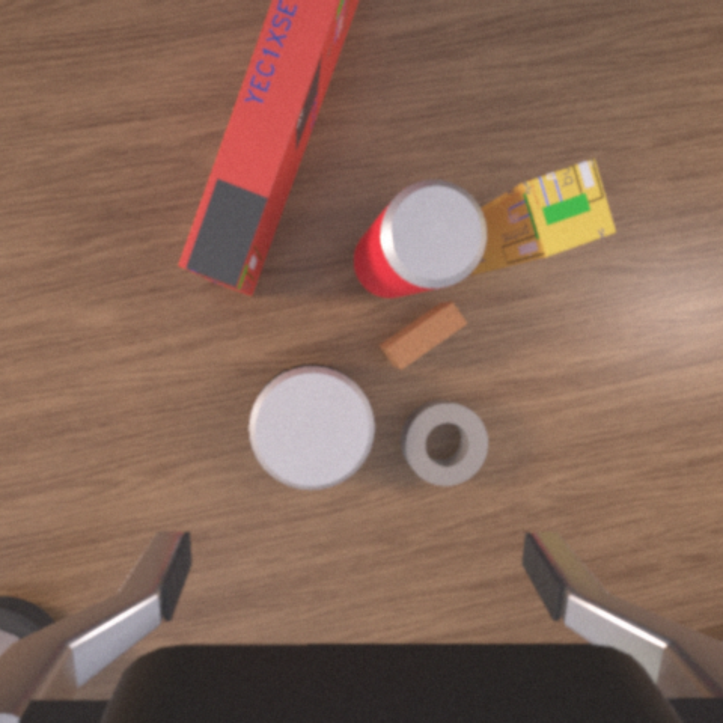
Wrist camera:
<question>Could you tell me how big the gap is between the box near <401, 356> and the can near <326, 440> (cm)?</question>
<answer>around 3.0 centimetres</answer>
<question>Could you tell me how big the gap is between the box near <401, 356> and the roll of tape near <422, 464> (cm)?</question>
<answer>around 3.6 centimetres</answer>
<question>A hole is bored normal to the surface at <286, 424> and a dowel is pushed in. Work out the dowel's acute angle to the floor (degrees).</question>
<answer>around 90°</answer>
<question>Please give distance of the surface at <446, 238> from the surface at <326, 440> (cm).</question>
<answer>around 16.5 centimetres</answer>
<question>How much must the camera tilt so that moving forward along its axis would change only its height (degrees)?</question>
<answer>around 8°</answer>
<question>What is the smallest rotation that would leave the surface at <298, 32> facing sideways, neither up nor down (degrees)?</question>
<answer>around 90°</answer>
